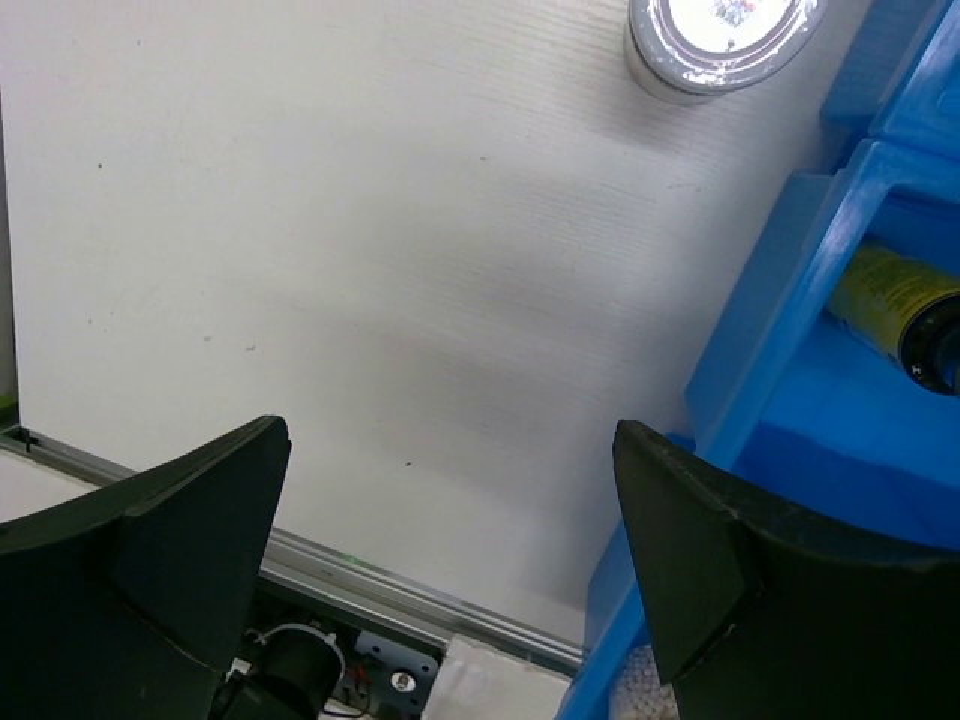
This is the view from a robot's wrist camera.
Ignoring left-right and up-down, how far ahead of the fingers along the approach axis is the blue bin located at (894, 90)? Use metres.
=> about 0.096 metres
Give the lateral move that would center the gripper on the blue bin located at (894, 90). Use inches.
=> 5.3 inches right
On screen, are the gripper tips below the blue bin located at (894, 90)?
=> yes
